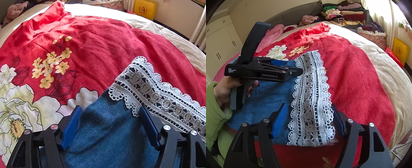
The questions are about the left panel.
Give me the depth of the point at (190,125).
(a) 1.6 in
(b) 3.3 in
b

Which one's further back, the red blanket near (110,46) or the point at (65,96)?
(a) the red blanket near (110,46)
(b) the point at (65,96)
a

Which object, the point at (98,86) or the point at (149,110), has more distance to the camera?
(a) the point at (98,86)
(b) the point at (149,110)
a

Find the depth of the blue pants near (104,142).
(a) 1.7 in
(b) 3.4 in
b

closest to cam between the point at (173,42) and the point at (167,116)?
(a) the point at (167,116)
(b) the point at (173,42)
a

What is the depth value of the point at (151,2)?
(a) 34.8 in
(b) 18.4 in
a

Could you tell me how far apart the point at (65,96) and the point at (149,110) really are?
(a) 4.3 in
(b) 2.9 in
a

I need the actual distance from the red blanket near (110,46) to the blue pants near (104,142), not the on-screen one.
(a) 1.8 in
(b) 3.2 in
(c) 5.6 in
(d) 9.7 in
c

